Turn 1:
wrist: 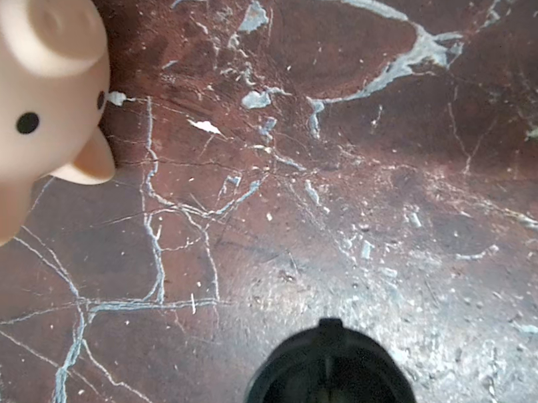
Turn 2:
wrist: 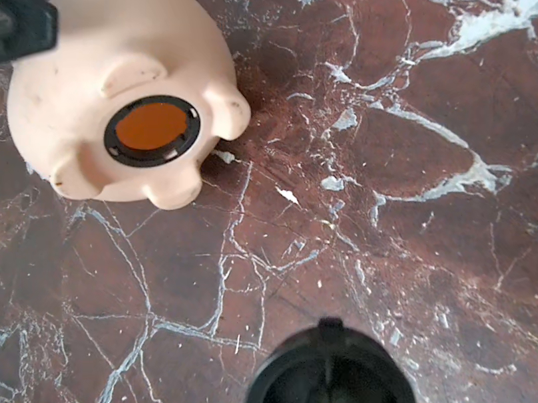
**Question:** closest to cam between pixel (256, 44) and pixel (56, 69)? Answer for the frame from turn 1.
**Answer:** Pixel (56, 69)

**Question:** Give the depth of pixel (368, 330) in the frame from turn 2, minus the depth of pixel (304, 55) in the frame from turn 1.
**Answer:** 3.4 cm

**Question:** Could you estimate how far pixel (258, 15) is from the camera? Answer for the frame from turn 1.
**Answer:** 18.3 cm

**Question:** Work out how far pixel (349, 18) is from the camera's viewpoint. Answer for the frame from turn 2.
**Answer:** 23.5 cm

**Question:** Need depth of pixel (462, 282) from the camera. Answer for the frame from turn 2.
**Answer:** 18.9 cm

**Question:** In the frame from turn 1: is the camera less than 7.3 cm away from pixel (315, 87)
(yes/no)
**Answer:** No

